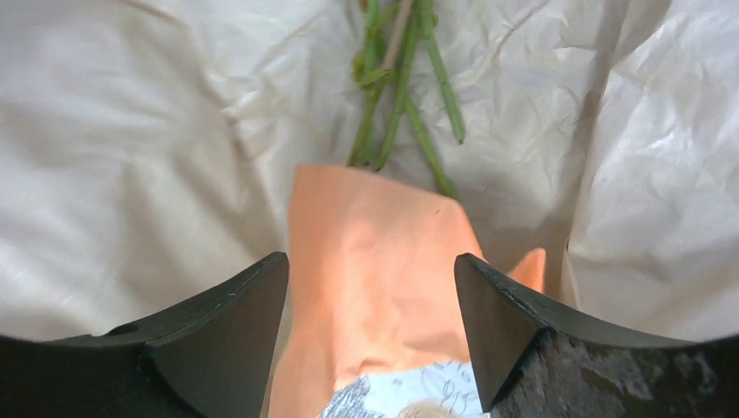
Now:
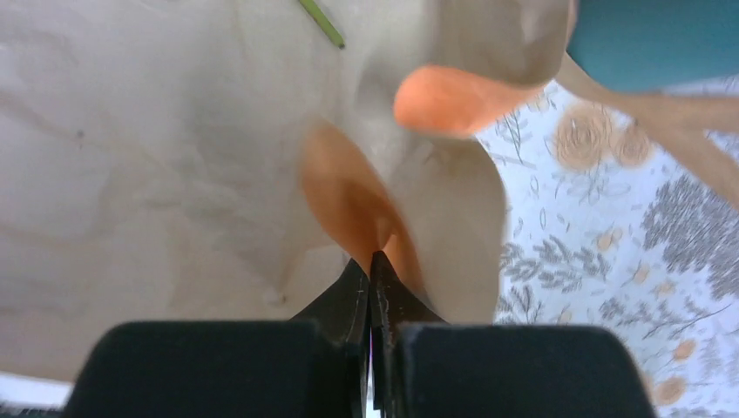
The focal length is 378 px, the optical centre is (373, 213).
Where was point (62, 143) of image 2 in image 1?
[239, 265]
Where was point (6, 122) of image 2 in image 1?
[210, 246]
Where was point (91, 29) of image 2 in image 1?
[284, 191]
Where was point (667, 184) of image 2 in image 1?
out of view
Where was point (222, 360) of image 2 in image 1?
on the gripper
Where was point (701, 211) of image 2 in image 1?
out of view
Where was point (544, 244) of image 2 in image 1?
out of view
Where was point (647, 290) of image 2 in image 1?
out of view
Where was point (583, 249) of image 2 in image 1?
out of view
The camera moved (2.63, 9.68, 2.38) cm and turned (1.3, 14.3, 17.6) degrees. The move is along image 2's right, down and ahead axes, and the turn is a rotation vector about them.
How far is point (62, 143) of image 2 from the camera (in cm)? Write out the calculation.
Match in image 1: (239, 265)
Lens distortion: small
With the camera's turn undone = (239, 265) rotated by (-1.3, -14.3, -17.6) degrees = (148, 340)
Parallax in y = 340 - 143 = 197 px
Pixels from centre = 340 - 213 = 127 px
Depth = (focal length · move down - pixels from centre · move ahead) / parallax = (378 · 9.68 - 127 · 2.38) / 197 = (3659.04 - 302.26) / 197 = 3356.78 / 197 = 17.0 cm
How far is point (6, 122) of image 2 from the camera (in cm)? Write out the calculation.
Match in image 1: (210, 246)
Lens distortion: small
With the camera's turn undone = (210, 246) rotated by (-1.3, -14.3, -17.6) degrees = (106, 332)
Parallax in y = 332 - 122 = 210 px
Pixels from centre = 332 - 213 = 119 px
Depth = (focal length · move down - pixels from centre · move ahead) / parallax = (378 · 9.68 - 119 · 2.38) / 210 = (3659.04 - 283.22) / 210 = 3375.82 / 210 = 16.1 cm
